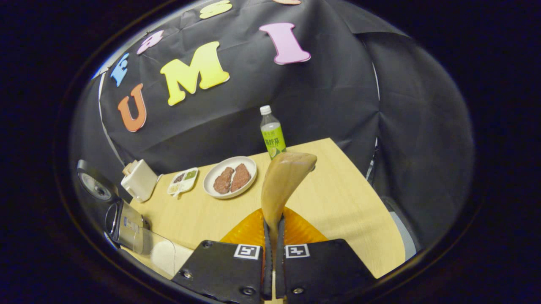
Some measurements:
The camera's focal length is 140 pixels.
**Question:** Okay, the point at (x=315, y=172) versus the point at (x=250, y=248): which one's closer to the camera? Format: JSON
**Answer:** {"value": "point at (x=250, y=248)"}

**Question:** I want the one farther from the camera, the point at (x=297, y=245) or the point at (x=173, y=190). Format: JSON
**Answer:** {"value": "point at (x=173, y=190)"}

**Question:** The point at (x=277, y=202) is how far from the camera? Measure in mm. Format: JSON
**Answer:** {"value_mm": 102}

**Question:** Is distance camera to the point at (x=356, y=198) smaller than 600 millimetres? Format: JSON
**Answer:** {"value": true}

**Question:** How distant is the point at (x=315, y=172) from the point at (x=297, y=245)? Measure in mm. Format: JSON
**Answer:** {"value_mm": 321}

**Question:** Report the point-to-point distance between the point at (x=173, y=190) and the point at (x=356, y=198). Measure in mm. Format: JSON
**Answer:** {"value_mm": 635}

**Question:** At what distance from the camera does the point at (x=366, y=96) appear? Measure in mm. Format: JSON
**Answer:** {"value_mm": 521}

